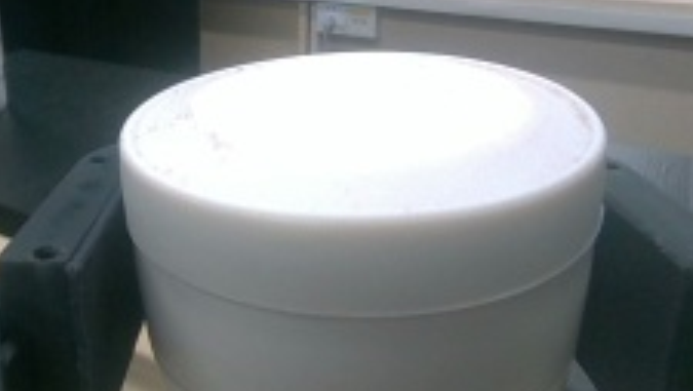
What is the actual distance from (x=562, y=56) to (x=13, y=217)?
1.466 m

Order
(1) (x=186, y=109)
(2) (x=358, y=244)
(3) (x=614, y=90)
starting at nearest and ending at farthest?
1. (2) (x=358, y=244)
2. (1) (x=186, y=109)
3. (3) (x=614, y=90)

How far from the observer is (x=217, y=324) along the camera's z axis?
2.70 inches

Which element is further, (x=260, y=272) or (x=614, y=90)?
(x=614, y=90)

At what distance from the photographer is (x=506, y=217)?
0.210 ft

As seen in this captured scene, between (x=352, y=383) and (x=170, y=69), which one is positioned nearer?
(x=352, y=383)

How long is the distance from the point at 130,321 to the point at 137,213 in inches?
0.79

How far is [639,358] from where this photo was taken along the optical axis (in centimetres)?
8.1

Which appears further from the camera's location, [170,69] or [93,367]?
[170,69]

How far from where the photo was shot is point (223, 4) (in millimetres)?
1912

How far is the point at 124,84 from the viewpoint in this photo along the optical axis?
0.411m

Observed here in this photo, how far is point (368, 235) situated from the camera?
0.061 metres

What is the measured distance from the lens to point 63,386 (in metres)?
0.072

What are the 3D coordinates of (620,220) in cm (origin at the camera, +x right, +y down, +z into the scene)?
(3.2, 0.3, 8.4)

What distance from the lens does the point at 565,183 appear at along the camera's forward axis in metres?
0.068

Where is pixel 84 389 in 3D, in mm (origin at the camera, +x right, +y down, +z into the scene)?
(-28, 21, 72)

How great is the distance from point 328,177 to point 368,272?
1.1 cm

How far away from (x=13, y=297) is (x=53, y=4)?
164.1 cm

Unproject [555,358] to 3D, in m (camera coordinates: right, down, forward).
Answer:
(0.023, 0.018, 0.078)

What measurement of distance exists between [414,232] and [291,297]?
13 millimetres

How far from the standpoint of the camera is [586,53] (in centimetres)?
151.2

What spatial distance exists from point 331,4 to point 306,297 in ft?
5.793

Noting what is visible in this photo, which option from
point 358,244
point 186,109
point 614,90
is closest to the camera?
point 358,244
